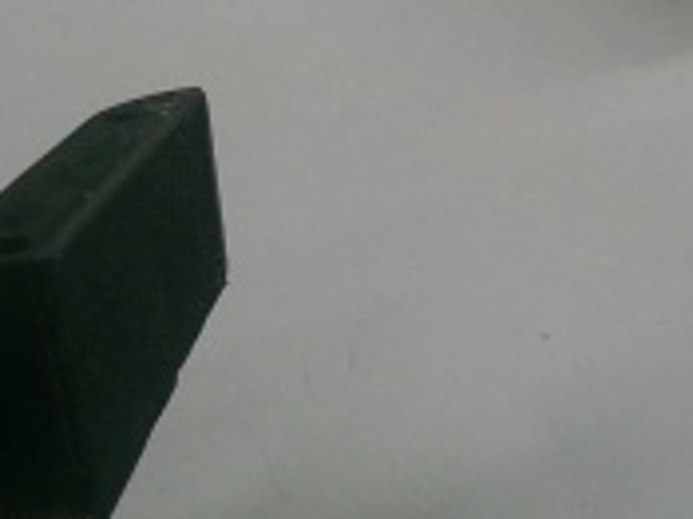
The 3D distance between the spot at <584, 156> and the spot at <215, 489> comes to 5.0 in.
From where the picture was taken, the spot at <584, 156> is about 8.9 in away.
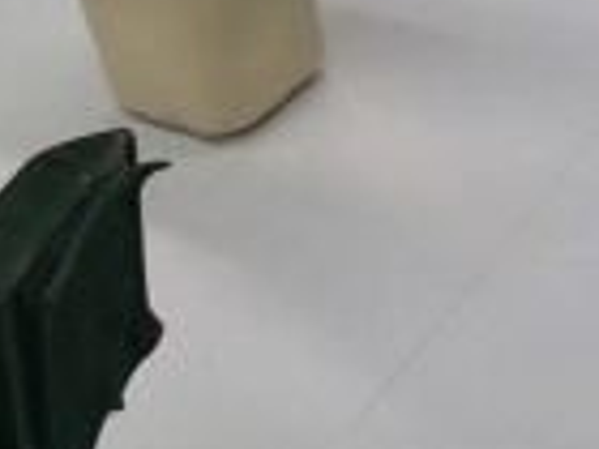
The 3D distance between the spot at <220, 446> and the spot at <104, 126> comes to 7.5 in.
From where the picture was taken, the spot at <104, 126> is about 16.6 in away.
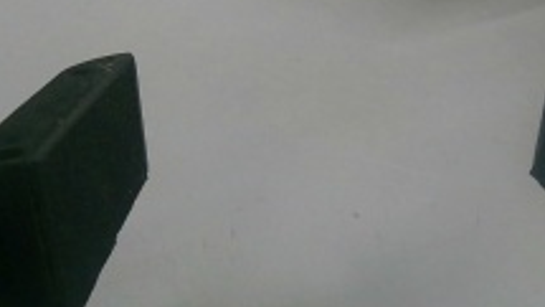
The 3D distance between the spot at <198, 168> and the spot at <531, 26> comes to 7.5 in.
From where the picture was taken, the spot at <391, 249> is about 7.1 in away.
